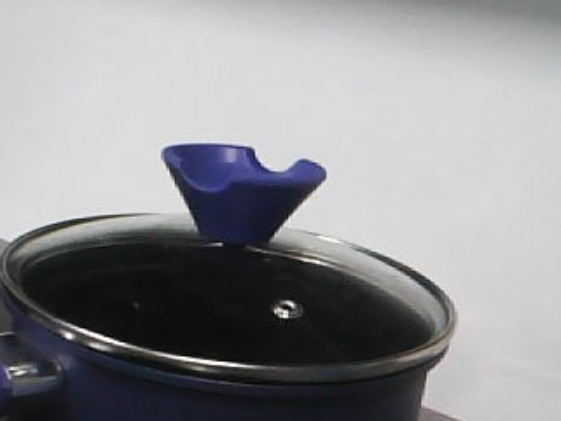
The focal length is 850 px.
What depth does the camera see the navy saucepan at (x=222, y=395) at? Roughly is fine.

approximately 253mm

Estimate how far the spot at pixel (x=502, y=367) lies from the spot at pixel (x=250, y=4) in the physical scene. Roughly is fine.

approximately 305mm

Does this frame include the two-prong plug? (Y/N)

N

150mm: is the spot at pixel (x=117, y=234) farther than that from the camera? (Y/N)

Y

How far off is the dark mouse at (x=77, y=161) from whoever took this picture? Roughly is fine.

dark mouse not visible

